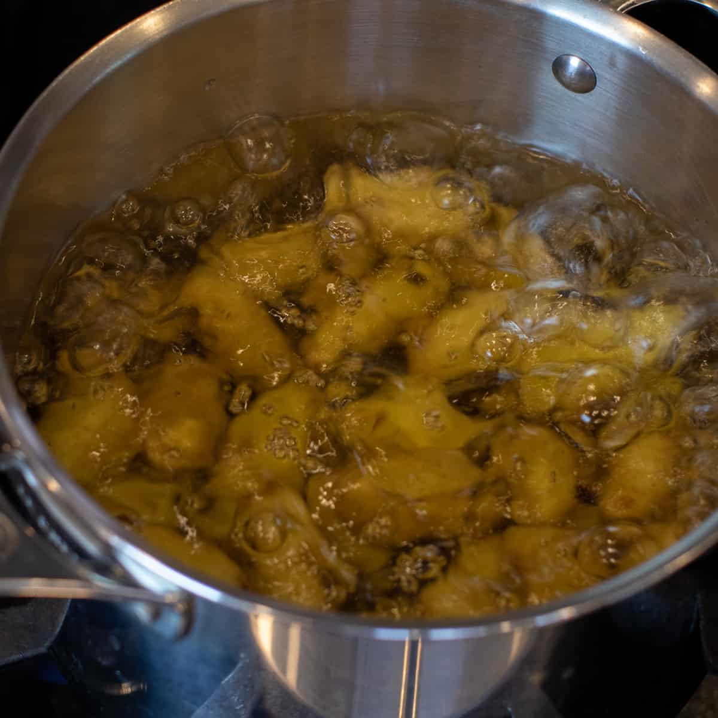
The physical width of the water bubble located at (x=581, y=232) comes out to 39 millimetres.
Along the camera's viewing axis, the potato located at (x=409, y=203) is 465 millimetres out.
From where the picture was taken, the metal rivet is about 462 millimetres away.
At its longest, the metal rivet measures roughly 17 millimetres.
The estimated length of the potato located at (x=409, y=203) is 57 millimetres.
